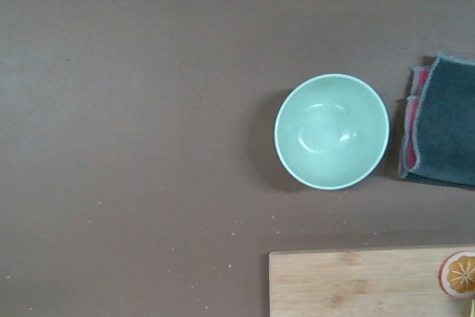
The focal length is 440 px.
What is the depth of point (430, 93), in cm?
47.8
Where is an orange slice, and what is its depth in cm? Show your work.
Pixel: (464, 274)
Edges: (464, 251), (464, 297)
Apparent span = 297 - 251 = 46 px
True span ≈ 5.7 cm
Depth = focal length × true span / apparent span = 440 × 5.7 / 46 = 54.5 cm
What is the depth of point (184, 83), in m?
0.50
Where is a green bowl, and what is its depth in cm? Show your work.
Pixel: (332, 121)
Edges: (331, 74), (331, 188)
Apparent span = 188 - 74 = 114 px
True span ≈ 12.0 cm
Depth = focal length × true span / apparent span = 440 × 12.0 / 114 = 46.3 cm
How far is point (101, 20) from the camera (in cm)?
49.2
